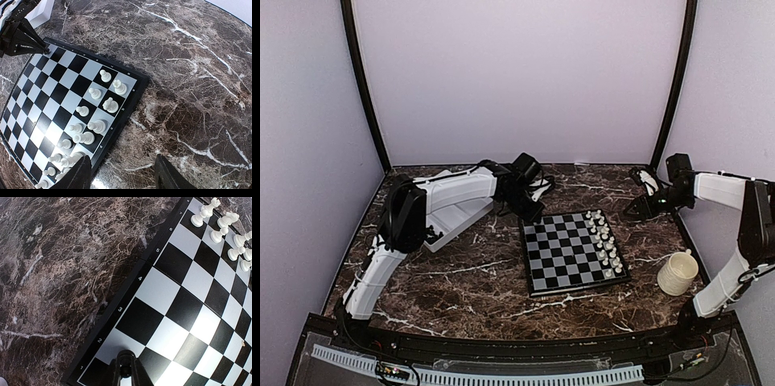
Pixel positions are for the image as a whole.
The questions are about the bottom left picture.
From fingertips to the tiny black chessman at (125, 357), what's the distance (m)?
~0.008m
